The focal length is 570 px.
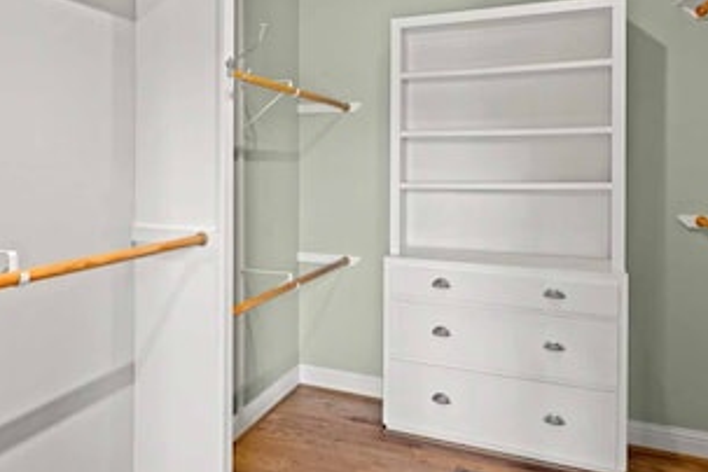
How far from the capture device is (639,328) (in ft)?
8.99

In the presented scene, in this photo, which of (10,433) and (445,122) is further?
(445,122)

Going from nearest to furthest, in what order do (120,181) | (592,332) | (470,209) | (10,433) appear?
(10,433), (120,181), (592,332), (470,209)

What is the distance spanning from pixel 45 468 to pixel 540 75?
248 cm

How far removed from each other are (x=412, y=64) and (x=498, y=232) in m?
0.95

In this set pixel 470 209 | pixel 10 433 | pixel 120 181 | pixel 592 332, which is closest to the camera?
pixel 10 433

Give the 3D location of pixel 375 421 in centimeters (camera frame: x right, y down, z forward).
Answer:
(9, 86, 292)

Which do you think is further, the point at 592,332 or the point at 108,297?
the point at 592,332

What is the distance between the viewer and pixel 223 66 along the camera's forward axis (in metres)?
1.68

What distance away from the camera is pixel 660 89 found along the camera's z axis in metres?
2.56

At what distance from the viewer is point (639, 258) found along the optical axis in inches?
106

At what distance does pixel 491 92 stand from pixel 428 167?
0.48 metres

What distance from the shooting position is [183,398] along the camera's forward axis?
75.1 inches

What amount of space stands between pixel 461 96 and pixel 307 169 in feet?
3.01

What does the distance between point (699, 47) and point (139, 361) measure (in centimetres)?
260

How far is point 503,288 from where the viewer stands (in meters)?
2.54

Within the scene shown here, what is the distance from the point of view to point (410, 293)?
2.69 meters

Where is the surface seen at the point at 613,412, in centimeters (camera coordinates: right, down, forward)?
(101, 67, 246)

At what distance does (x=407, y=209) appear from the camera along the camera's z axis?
300cm

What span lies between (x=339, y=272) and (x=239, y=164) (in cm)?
95

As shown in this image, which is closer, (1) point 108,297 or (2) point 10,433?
(2) point 10,433

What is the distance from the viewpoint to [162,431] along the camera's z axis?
6.44ft

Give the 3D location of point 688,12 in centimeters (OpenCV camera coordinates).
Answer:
(143, -97, 244)
